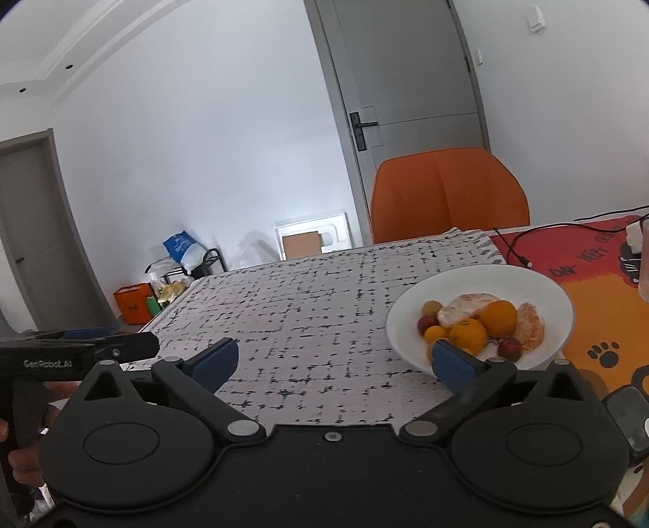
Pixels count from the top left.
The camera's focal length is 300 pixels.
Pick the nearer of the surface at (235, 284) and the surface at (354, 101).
The surface at (235, 284) sits closer.
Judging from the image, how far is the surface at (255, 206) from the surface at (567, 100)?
Just about 1.795m.
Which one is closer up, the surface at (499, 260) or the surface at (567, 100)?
Pretty sure it's the surface at (499, 260).
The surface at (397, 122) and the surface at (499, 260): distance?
Just about 1.416m.
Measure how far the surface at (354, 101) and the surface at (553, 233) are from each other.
About 1.429m, straight-line.
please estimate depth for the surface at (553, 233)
Somewhere near 0.495m.
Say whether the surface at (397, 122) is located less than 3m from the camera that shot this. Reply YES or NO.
YES.
